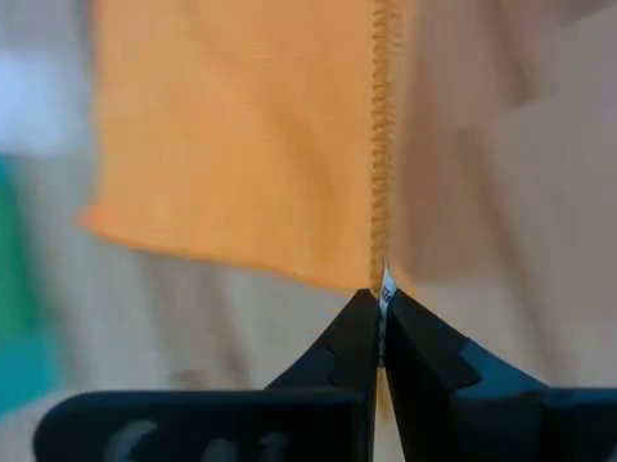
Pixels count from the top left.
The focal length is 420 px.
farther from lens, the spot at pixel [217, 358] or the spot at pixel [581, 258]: the spot at pixel [217, 358]
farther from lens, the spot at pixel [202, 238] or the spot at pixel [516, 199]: the spot at pixel [202, 238]
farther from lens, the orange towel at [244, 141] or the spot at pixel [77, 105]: the spot at pixel [77, 105]
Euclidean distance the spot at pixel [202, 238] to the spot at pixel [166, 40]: 14.3 centimeters
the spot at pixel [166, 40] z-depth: 30.3 centimeters
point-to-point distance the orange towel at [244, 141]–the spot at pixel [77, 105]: 18.2 centimeters
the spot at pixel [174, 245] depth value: 31.2 centimeters
